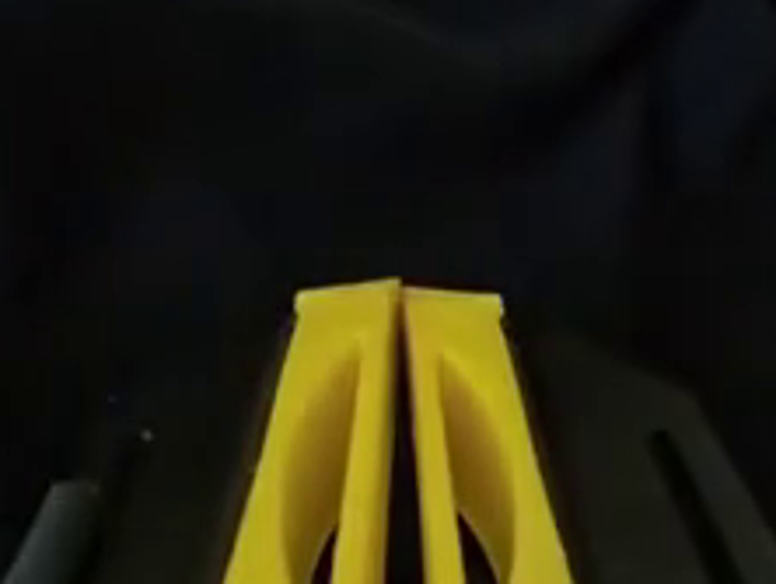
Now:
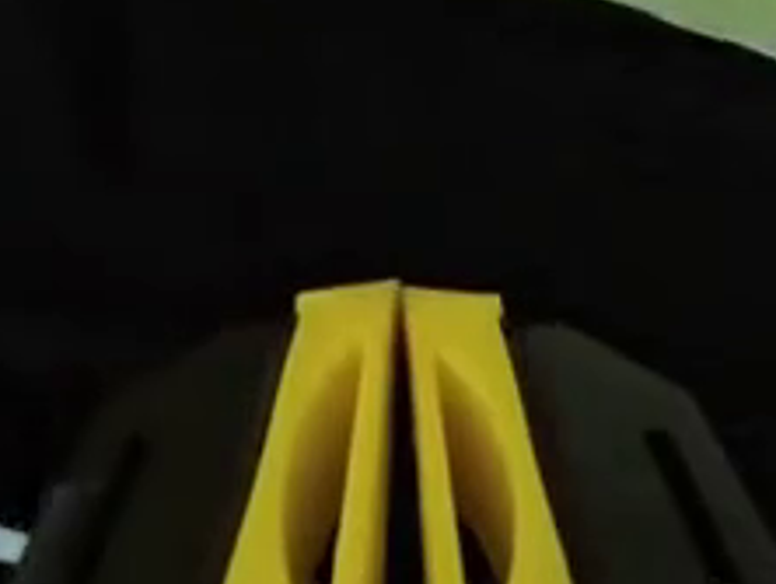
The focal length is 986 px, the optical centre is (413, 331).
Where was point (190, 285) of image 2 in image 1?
out of view
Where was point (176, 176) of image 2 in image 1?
out of view
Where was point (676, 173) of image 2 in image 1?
out of view
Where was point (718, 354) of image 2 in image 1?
out of view
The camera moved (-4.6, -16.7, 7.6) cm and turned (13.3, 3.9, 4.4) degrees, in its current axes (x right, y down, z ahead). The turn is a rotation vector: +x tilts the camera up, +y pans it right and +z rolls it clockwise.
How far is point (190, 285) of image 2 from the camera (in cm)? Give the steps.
In image 1: out of view, so can't triangulate
Depth ~ 26.2 cm
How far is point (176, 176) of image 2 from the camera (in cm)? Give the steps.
In image 1: out of view, so can't triangulate
Depth ~ 27.3 cm
